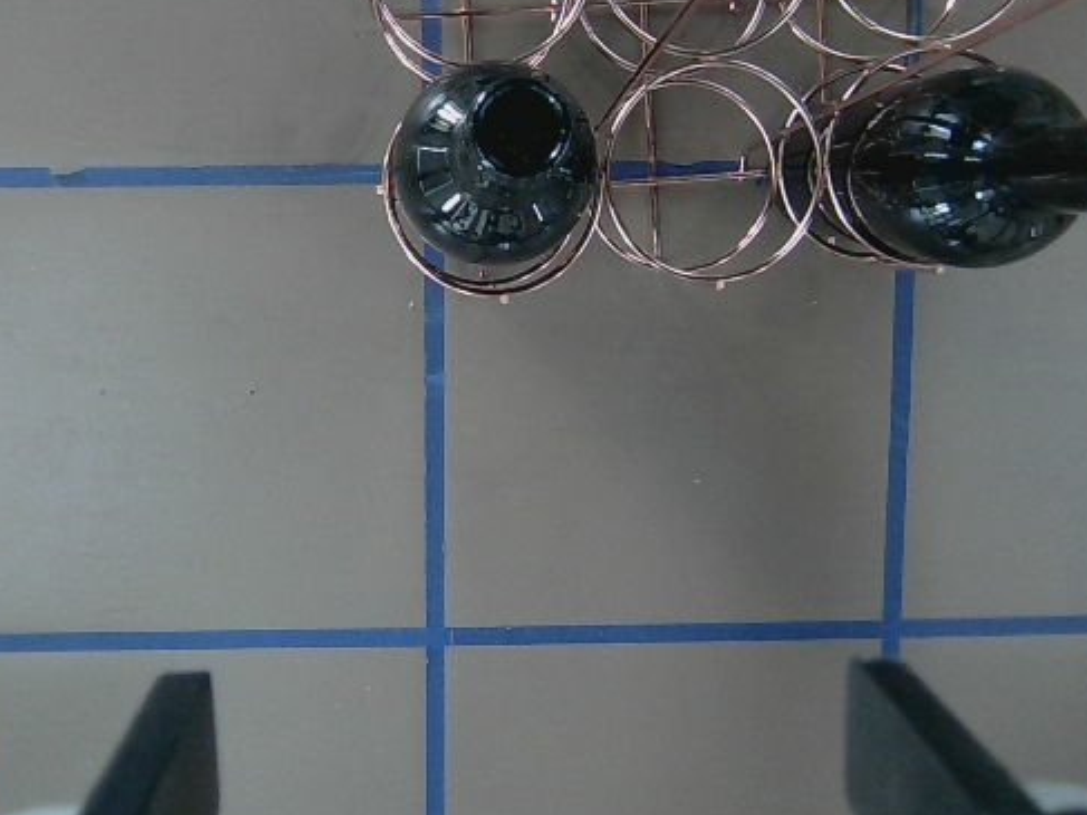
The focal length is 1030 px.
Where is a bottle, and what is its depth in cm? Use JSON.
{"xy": [494, 155], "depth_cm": 26.1}
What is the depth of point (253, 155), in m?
0.514
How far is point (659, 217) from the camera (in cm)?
52.0
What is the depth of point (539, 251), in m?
0.360
